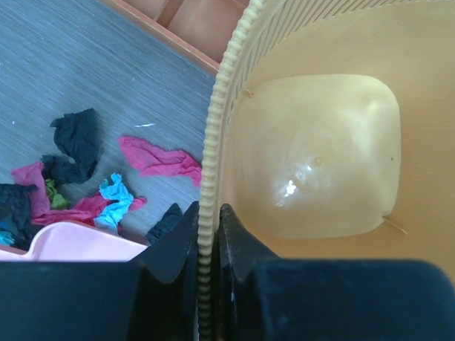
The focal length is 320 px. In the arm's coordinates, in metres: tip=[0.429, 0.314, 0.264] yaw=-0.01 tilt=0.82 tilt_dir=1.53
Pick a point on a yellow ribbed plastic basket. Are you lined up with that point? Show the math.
Yellow ribbed plastic basket: at (454, 132)
Spot straight below the gripper: (208, 205)
Offset right in the image ≈ 0.165 m
Offset up in the image ≈ 0.036 m
Image right, in the arm's axes = (cos(yaw), sin(yaw)) = (cos(-0.01), sin(-0.01)) = (1.000, -0.010)
Image up, in the arm's axes = (-sin(yaw), cos(yaw)) = (0.010, 1.000)
Move = offset right × image right + offset up × image up = 0.165 × (1.000, -0.010) + 0.036 × (0.010, 1.000) = (0.165, 0.034) m
Target = tip + move = (0.429, 0.314) + (0.165, 0.034) = (0.594, 0.348) m
Length of the move = √(0.165² + 0.034²) = 0.168 m
Lined up (within 0.02 m)? 0.168 ≥ 0.02, so no
